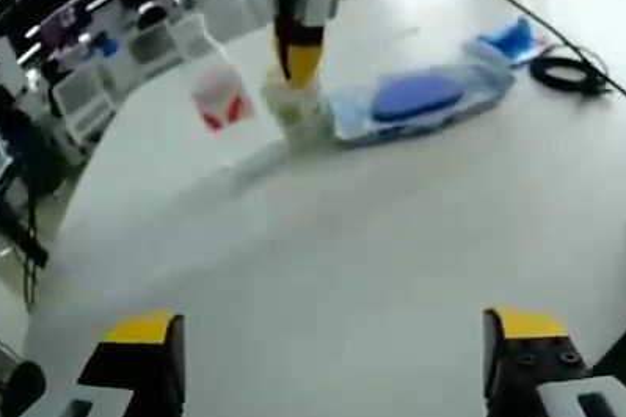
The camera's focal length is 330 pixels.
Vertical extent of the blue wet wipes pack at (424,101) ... 2.5 cm
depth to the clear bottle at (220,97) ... 30.8 cm
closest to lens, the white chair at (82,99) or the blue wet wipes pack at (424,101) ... The blue wet wipes pack
